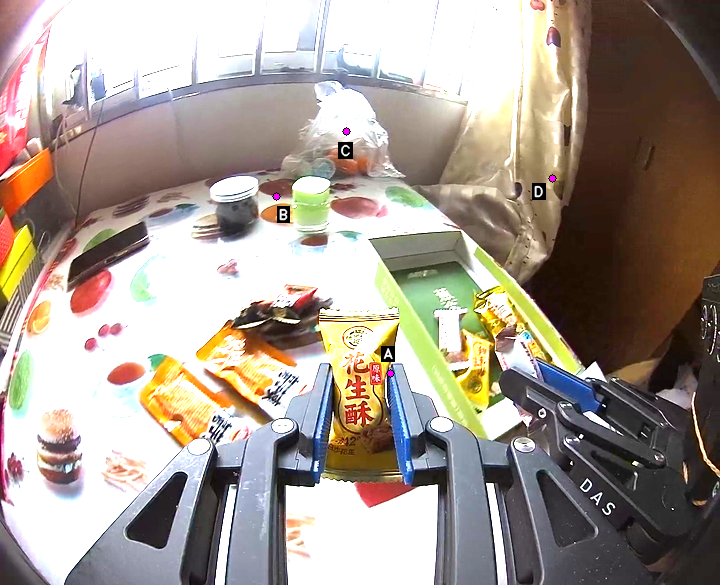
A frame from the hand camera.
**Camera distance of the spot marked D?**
520 millimeters.

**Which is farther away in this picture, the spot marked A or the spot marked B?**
The spot marked B.

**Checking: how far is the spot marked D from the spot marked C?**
520 millimeters.

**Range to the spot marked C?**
447 millimeters.

